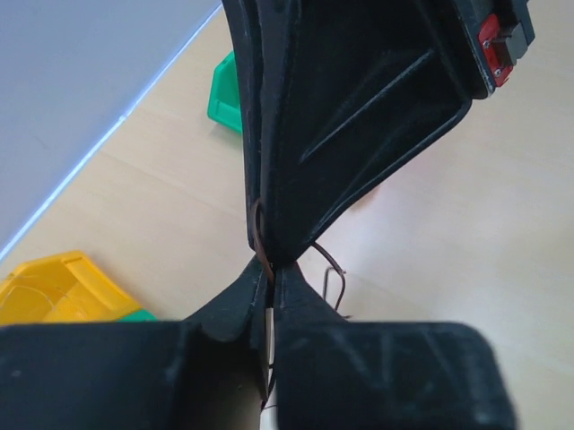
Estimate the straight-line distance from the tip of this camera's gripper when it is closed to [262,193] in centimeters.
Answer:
5.3

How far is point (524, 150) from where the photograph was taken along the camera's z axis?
1.482 ft

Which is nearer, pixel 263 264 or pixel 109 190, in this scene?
pixel 263 264

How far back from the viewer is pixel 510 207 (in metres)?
0.423

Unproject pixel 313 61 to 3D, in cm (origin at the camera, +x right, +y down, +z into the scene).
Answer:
(0.6, -4.0, 8.9)

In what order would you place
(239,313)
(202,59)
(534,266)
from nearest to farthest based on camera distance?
1. (239,313)
2. (534,266)
3. (202,59)

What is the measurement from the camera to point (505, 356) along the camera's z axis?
14.15 inches

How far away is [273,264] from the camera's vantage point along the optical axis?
0.119 meters

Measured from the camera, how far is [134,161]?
50.8cm

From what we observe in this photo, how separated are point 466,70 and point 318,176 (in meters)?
0.050

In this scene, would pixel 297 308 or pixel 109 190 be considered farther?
pixel 109 190

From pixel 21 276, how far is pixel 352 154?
40.8cm

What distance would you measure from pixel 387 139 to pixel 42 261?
418 mm

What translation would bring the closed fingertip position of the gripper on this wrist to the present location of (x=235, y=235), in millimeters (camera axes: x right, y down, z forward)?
(-62, 3, 295)

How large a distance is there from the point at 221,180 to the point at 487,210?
1.121 feet

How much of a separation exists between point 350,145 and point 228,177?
392 millimetres

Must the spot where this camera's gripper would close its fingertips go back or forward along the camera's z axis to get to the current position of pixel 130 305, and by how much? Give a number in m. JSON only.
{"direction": "forward", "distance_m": 0.232}

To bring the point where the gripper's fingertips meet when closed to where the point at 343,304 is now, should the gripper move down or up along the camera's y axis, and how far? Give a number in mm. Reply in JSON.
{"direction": "down", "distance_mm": 79}

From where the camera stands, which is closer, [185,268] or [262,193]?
[262,193]

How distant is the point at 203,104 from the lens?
53.9 centimetres

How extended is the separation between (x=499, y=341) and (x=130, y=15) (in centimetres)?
62.6

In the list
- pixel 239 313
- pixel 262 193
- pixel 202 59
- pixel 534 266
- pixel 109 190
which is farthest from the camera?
pixel 202 59

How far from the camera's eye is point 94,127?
1.692 ft

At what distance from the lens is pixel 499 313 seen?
1.236ft

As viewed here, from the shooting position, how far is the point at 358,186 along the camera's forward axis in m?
0.111

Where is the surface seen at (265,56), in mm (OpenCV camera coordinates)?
(-6, -41, 87)

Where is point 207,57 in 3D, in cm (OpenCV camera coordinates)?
(-13.6, -26.9, 57.9)
